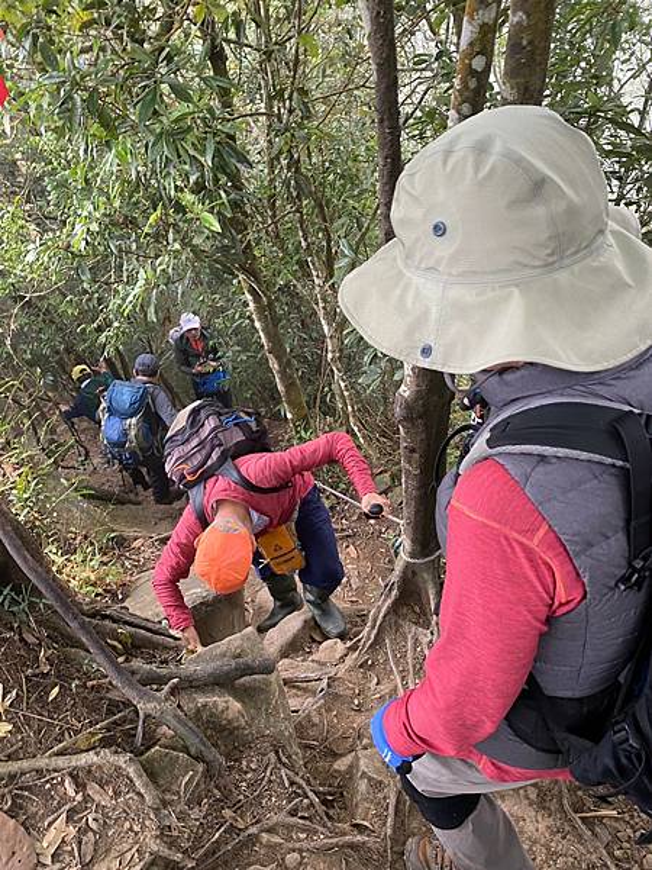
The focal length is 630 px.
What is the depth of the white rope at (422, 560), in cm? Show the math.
Edge pixels: (398, 550), (437, 559)
Actual size ≈ 20.8 cm
Size in pixels = √((437 - 398)² + (559 - 550)²) = 40 px
Depth = focal length × actual size / size in pixels = 630 × 20.8 / 40 = 327.6 cm
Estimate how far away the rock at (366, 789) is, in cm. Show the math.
Edge pixels: (373, 749), (359, 824)
Actual size ≈ 32.5 cm
Size in pixels = √((373 - 359)² + (824 - 749)²) = 76 px
Depth = focal length × actual size / size in pixels = 630 × 32.5 / 76 = 269.4 cm
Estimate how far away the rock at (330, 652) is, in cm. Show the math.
Edge pixels: (312, 654), (346, 653)
Actual size ≈ 22.2 cm
Size in pixels = √((346 - 312)² + (654 - 653)²) = 34 px
Depth = focal length × actual size / size in pixels = 630 × 22.2 / 34 = 411.4 cm
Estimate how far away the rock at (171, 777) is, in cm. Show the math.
Edge pixels: (141, 766), (203, 766)
Actual size ≈ 21.5 cm
Size in pixels = 203 - 141 = 62 px
Depth = focal length × actual size / size in pixels = 630 × 21.5 / 62 = 218.5 cm
